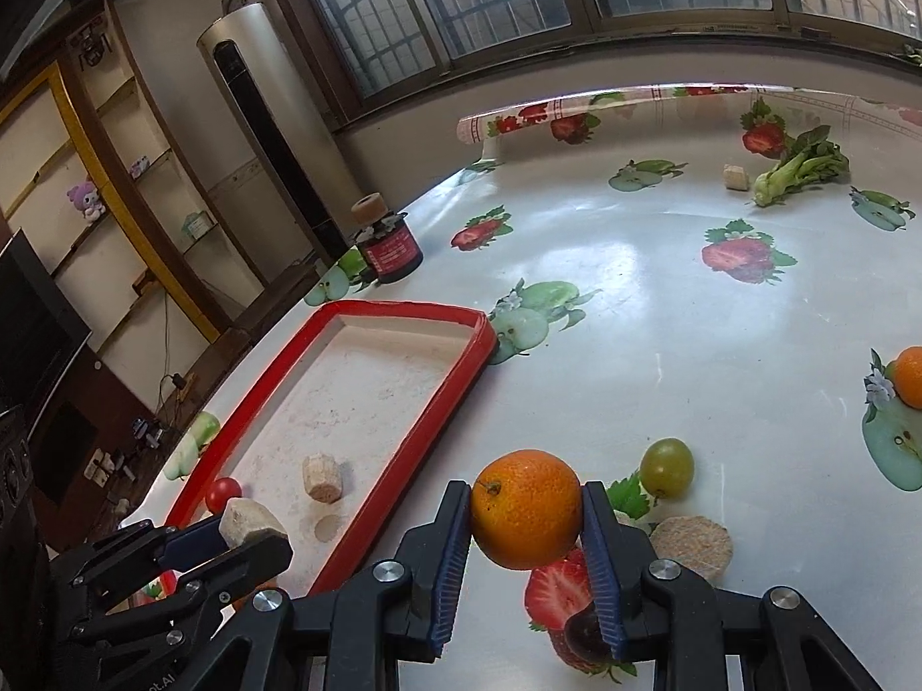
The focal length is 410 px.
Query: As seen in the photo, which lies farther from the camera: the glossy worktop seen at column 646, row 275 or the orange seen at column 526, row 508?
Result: The glossy worktop is further away.
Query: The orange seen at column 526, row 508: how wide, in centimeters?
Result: Just about 3.0 centimeters.
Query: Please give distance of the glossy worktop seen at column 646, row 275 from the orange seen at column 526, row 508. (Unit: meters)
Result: Roughly 0.236 meters.
